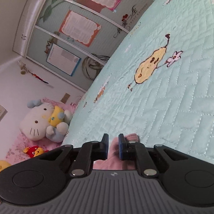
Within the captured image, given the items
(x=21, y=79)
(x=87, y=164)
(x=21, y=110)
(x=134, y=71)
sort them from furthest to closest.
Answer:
(x=21, y=79), (x=21, y=110), (x=134, y=71), (x=87, y=164)

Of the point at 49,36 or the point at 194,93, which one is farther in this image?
the point at 49,36

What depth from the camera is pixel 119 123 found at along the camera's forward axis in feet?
0.668

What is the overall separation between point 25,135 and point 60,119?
517mm

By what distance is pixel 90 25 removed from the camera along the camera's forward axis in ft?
5.326

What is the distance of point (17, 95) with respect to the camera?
1.533 metres

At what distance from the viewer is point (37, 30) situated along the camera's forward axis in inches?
66.92

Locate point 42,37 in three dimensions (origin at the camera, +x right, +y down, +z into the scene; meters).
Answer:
(-1.229, -1.283, 1.788)

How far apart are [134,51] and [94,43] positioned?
1726 millimetres

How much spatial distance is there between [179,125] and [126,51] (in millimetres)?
451

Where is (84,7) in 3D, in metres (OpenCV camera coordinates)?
(-0.384, -1.534, 1.424)

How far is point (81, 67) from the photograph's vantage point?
212.3 centimetres

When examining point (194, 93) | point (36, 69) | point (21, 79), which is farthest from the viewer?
point (36, 69)

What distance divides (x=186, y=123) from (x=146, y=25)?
1.582 feet

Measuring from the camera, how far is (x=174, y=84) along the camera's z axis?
12.2cm

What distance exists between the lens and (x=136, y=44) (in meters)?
0.374

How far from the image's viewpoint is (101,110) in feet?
1.115

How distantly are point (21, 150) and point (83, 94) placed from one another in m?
1.649

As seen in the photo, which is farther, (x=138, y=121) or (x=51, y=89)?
(x=51, y=89)

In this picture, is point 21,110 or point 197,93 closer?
point 197,93

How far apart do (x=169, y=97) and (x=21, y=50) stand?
9.521 feet

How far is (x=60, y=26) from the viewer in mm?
1658

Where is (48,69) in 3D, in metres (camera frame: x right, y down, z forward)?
(-1.210, -0.760, 2.215)
